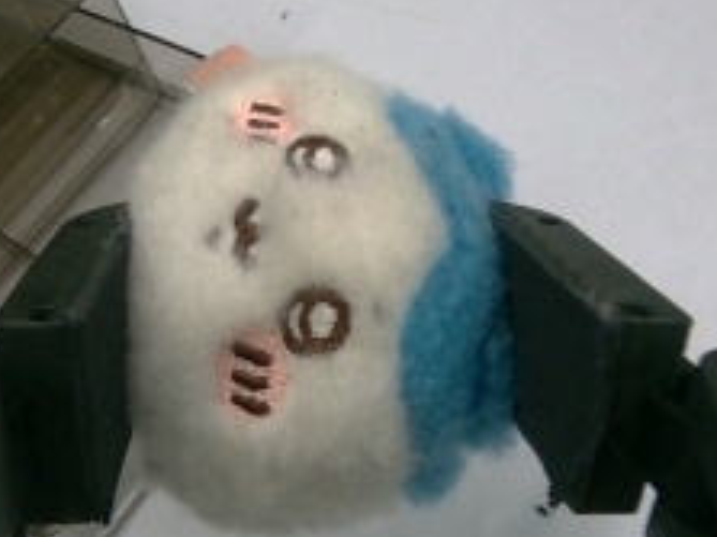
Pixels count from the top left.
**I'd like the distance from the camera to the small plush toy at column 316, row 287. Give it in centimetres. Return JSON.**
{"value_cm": 7.9}

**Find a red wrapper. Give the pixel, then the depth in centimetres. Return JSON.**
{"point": null, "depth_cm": null}

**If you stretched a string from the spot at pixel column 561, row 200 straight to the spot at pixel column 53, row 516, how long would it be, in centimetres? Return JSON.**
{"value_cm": 15.3}

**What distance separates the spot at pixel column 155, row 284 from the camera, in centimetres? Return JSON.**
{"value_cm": 8.1}

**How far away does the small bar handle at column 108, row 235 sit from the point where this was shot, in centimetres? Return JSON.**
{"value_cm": null}

